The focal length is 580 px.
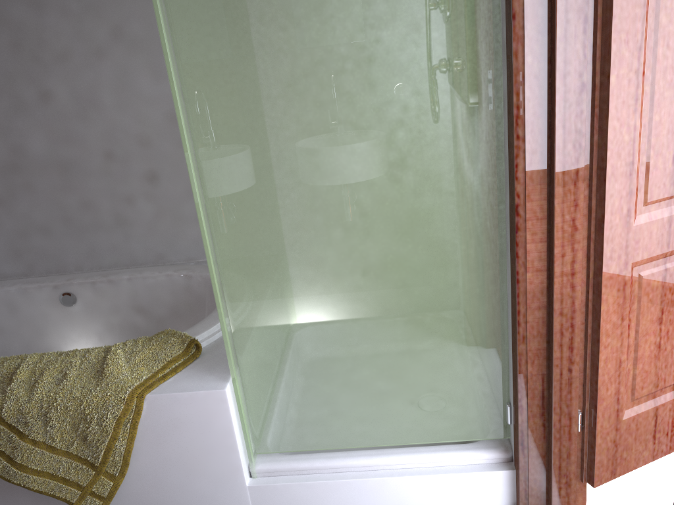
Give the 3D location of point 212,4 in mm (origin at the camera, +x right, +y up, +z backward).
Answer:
(-275, 546, -1285)

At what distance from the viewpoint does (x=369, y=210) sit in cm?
143

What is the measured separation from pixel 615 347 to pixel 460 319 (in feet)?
1.21

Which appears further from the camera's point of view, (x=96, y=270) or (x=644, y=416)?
(x=96, y=270)

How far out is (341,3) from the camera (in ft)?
4.17

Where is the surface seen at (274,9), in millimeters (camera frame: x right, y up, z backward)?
(-137, 534, -1282)

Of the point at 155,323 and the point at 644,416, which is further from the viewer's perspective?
the point at 155,323

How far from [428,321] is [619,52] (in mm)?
758

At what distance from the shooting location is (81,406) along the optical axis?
157 cm

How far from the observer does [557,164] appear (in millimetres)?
1238

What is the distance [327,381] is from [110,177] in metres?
1.43

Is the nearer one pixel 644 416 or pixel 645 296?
pixel 645 296

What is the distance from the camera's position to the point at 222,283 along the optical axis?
152 cm

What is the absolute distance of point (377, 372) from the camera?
1.59 metres

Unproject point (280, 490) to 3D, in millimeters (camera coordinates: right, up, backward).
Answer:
(-163, -684, -1672)

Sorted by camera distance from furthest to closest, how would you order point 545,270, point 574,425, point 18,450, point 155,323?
point 155,323
point 18,450
point 574,425
point 545,270

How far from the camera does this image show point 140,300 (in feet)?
7.98

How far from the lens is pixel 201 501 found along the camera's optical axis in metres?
1.70

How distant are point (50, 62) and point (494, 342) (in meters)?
2.00

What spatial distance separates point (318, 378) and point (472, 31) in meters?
0.96

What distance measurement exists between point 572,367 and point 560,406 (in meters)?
0.11

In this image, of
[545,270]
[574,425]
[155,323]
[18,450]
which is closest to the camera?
[545,270]

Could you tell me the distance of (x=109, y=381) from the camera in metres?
1.61
